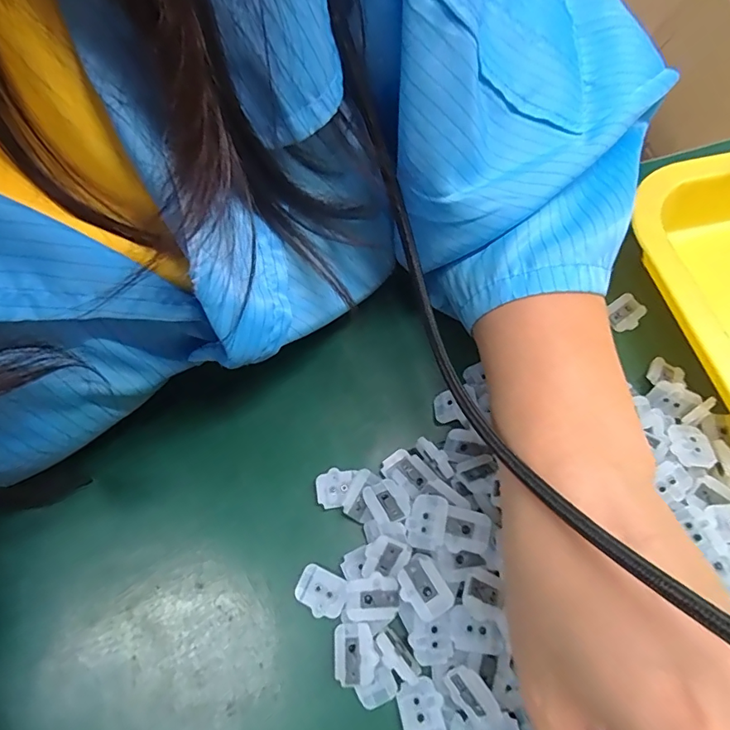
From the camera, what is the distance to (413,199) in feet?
0.657

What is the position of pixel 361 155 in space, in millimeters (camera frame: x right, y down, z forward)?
(-2, -88, 198)

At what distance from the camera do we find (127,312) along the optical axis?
169 millimetres

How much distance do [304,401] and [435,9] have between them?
169mm

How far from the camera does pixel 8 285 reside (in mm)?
147

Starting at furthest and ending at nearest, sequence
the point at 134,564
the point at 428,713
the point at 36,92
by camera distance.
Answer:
the point at 134,564 > the point at 428,713 > the point at 36,92

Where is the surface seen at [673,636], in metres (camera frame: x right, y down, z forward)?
(0.078, 0.069, 0.120)

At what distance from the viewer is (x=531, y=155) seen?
7.85 inches

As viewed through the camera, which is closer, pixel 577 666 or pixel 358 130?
pixel 577 666

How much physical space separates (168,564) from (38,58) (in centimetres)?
21.6

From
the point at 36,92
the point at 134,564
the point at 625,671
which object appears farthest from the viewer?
the point at 134,564

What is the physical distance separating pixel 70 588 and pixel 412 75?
0.267m

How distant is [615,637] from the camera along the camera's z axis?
12.3cm

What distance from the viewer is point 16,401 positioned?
16.5 centimetres

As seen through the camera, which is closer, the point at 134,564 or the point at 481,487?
the point at 481,487

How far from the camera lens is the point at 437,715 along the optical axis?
0.179 m

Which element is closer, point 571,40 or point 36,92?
point 36,92

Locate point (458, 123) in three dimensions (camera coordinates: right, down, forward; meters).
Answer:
(0.035, -0.090, 0.177)

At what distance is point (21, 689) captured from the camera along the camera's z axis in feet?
0.651

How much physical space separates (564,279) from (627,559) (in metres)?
0.108

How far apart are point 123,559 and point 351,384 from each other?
0.144 meters

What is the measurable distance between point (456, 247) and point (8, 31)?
16.4cm

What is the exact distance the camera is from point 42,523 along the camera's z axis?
0.749 ft
